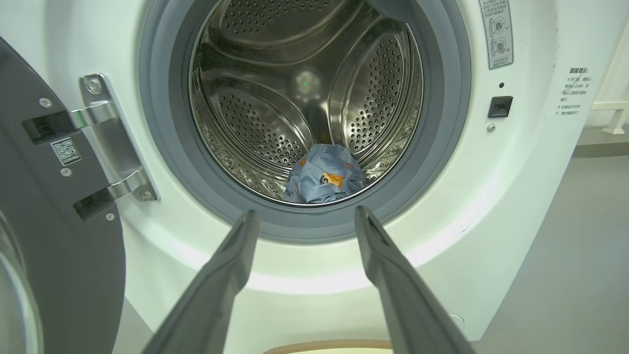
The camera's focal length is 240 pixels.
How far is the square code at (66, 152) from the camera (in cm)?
18.2
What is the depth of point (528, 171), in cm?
24.7
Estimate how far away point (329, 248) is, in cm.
31.7
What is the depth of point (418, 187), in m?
0.273
